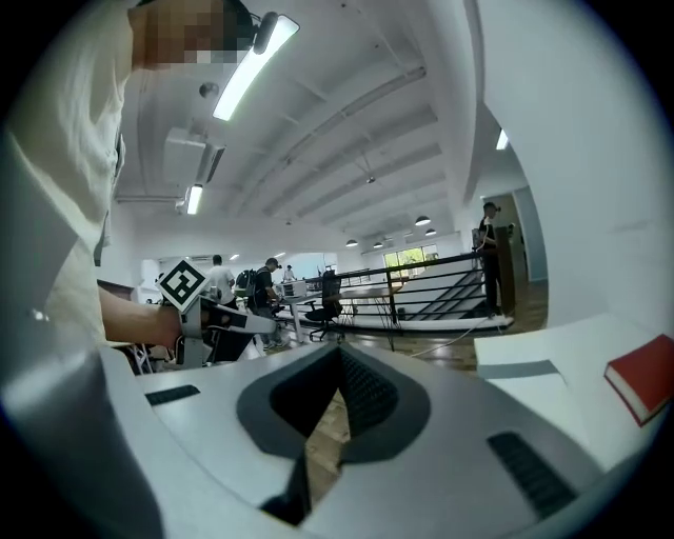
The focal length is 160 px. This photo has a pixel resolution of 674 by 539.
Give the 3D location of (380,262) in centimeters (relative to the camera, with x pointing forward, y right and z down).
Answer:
(509.5, 141.4, -13.8)

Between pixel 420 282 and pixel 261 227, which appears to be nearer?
pixel 420 282

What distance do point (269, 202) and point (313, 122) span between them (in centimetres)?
278.6

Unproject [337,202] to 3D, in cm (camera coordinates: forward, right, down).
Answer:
(465.2, 0.1, -196.4)

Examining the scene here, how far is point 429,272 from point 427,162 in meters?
2.896

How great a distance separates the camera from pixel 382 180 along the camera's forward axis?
390.6 cm

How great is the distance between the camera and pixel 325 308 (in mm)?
2522

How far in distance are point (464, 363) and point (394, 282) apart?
5.274 feet

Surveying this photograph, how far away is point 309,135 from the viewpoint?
6.820 feet

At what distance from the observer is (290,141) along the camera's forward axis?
221.8 centimetres

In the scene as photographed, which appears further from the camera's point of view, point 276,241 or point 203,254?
point 276,241

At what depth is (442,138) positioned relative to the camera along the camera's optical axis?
2260 millimetres

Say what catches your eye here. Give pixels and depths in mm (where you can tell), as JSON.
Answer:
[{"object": "railing", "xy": [442, 261], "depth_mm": 2104}, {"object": "ceiling strip light", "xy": [253, 65]}]

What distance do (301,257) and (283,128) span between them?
3510 millimetres

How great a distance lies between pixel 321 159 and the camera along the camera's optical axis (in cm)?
291.7

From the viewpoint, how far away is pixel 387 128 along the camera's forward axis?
90.99 inches

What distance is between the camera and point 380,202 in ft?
15.520

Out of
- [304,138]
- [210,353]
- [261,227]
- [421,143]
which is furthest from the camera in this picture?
[261,227]
